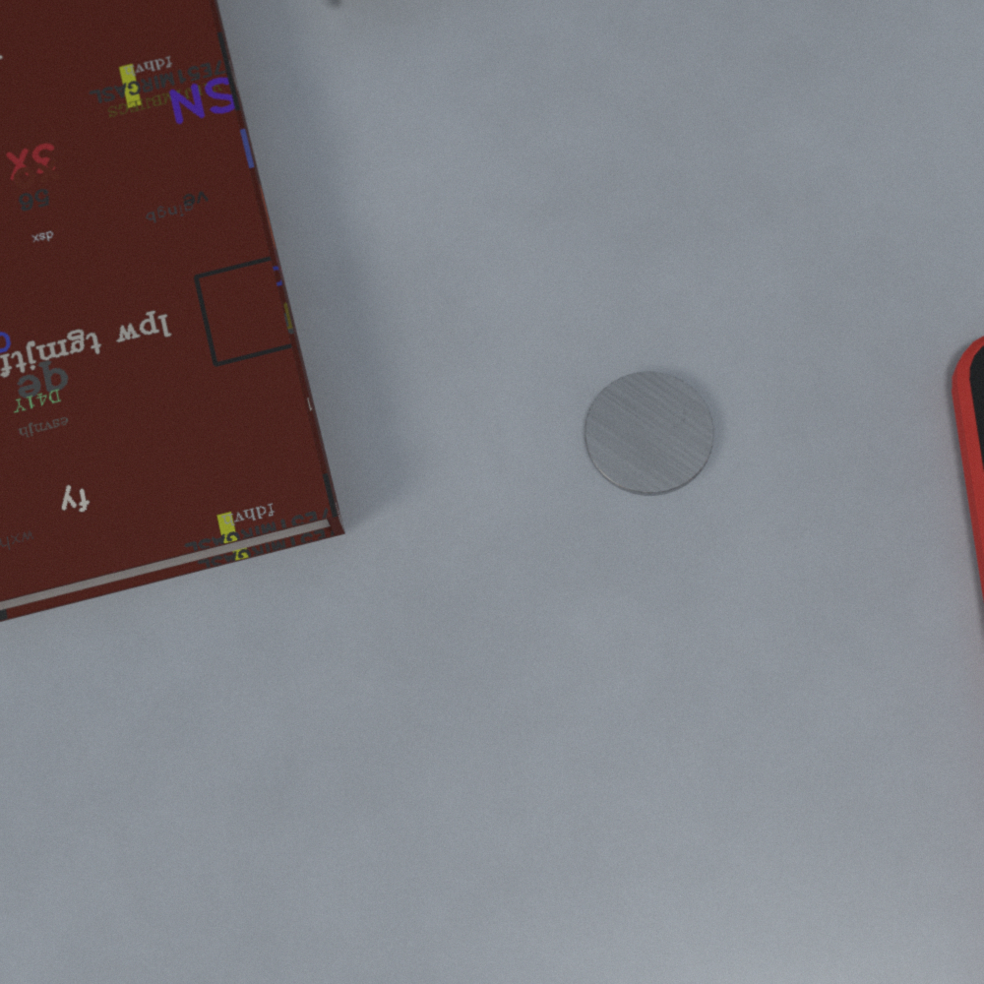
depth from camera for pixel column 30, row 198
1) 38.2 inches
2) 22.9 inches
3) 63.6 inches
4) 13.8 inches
4
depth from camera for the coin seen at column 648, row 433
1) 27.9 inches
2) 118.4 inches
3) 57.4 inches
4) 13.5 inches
4
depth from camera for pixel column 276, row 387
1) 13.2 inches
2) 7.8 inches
1
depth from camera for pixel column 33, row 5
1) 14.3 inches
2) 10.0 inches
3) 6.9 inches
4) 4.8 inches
1
